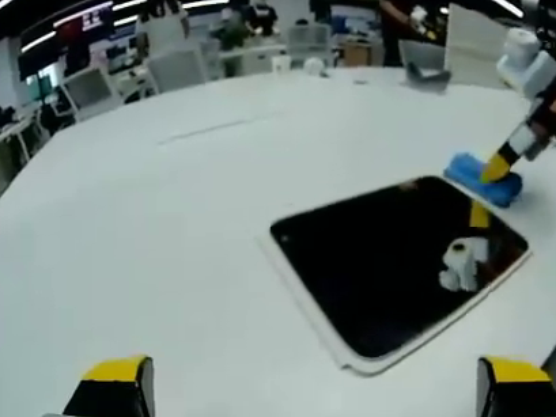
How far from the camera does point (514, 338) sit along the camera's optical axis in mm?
148

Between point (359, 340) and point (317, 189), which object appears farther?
point (317, 189)

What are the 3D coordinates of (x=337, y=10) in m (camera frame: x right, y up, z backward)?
(0.815, 3.051, -3.559)

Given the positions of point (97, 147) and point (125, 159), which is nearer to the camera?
point (125, 159)

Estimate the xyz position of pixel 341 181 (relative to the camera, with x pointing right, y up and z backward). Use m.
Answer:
(0.077, 0.034, -0.343)

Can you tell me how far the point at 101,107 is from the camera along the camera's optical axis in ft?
6.103

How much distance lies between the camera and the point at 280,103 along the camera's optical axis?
0.670 meters

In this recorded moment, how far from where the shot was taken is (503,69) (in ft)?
0.750

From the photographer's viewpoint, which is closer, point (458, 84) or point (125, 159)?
point (125, 159)

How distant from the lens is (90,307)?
0.210 meters

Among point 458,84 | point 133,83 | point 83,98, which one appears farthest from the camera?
point 133,83

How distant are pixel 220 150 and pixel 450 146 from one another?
395mm

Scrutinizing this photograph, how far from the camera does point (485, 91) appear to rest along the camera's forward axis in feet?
3.240

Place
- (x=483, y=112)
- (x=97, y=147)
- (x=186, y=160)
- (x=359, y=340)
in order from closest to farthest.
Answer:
1. (x=359, y=340)
2. (x=186, y=160)
3. (x=97, y=147)
4. (x=483, y=112)

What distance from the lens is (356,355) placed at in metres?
0.161

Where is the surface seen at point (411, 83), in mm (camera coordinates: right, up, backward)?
(451, 448, -861)

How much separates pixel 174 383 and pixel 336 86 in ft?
2.936

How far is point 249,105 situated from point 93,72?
5.878ft

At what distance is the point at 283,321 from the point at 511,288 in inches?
8.06

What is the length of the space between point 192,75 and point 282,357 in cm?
219.0

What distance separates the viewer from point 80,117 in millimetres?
1846

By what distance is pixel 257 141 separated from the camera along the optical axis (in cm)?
46.6

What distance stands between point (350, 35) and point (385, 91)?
3.796 metres
